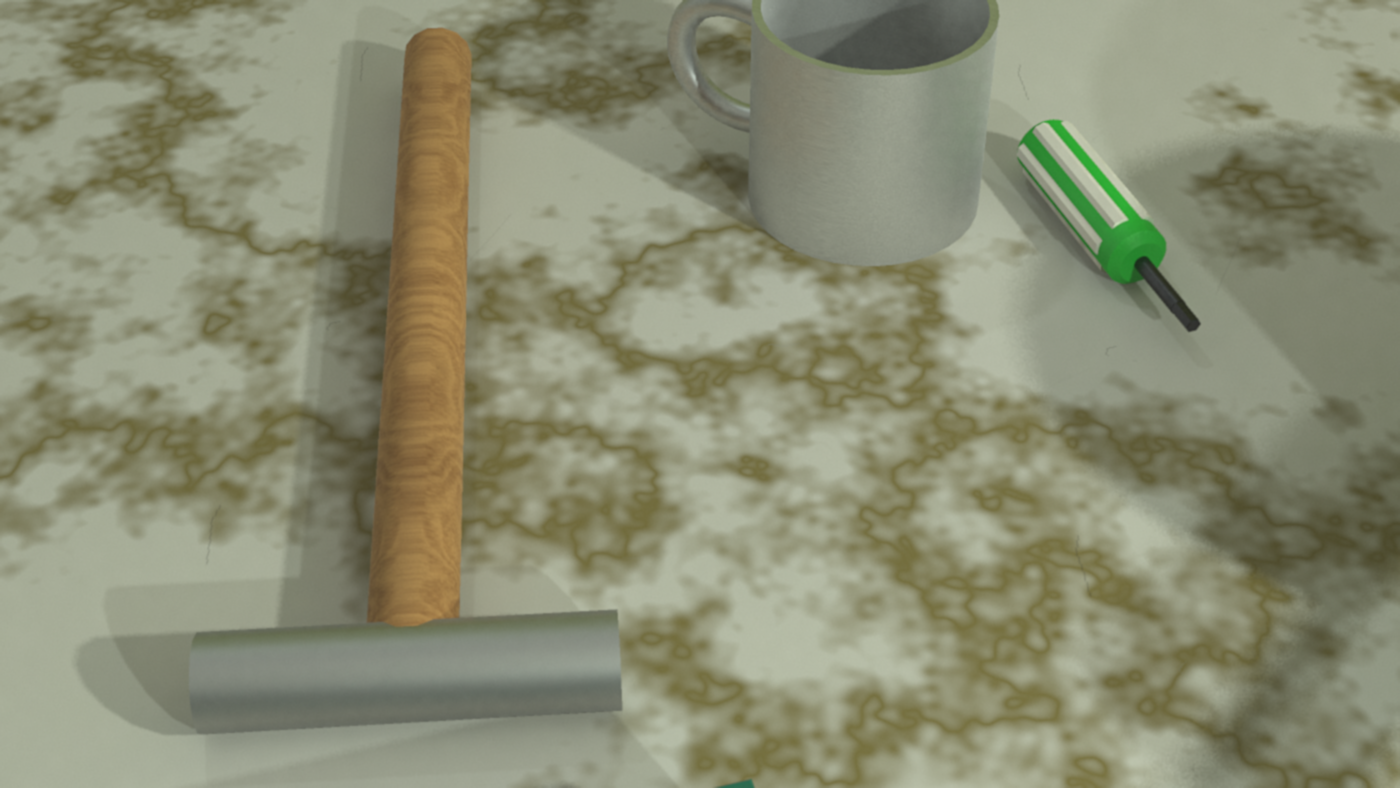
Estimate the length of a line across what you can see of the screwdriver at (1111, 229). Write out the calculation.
Real size ≈ 2.3 cm
Edge pixels: (1086, 250), (1141, 206)
Size in the image = √((1141 − 1086)² + (250 − 206)²) = 70 px
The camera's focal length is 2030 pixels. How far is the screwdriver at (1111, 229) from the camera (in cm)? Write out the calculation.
Distance from the camera = focal length × real size / size in the image = 2030 × 2.3 / 70 = 66.7 cm
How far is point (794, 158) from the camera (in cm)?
66.6
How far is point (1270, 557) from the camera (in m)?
0.583
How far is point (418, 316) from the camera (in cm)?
62.4
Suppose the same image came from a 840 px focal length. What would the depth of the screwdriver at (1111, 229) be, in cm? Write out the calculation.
Distance from the camera = focal length × real size / size in the image = 840 × 2.3 / 70 = 27.6 cm
